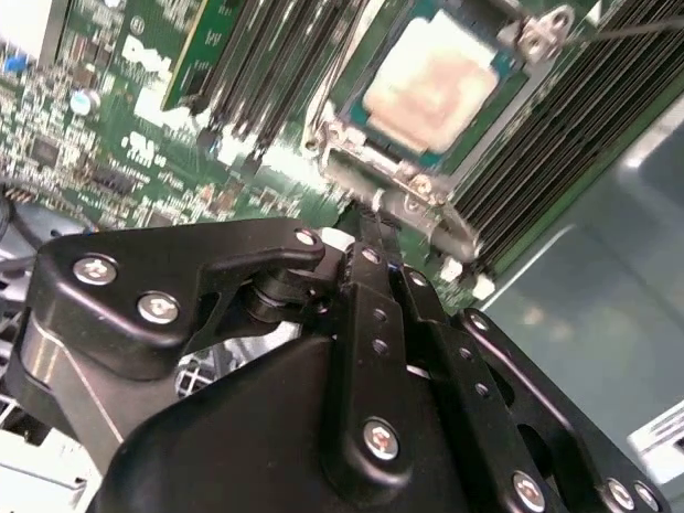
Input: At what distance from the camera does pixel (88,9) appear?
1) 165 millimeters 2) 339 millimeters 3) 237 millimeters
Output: 1
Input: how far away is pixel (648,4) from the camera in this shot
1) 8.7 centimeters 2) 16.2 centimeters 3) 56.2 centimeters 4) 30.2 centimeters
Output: 2
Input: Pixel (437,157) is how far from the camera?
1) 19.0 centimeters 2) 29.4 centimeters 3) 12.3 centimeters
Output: 1
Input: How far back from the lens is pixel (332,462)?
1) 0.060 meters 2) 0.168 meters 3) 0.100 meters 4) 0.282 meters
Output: 1
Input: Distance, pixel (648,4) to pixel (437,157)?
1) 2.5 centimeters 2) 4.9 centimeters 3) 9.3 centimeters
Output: 3
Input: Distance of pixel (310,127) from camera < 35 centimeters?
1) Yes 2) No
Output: 1
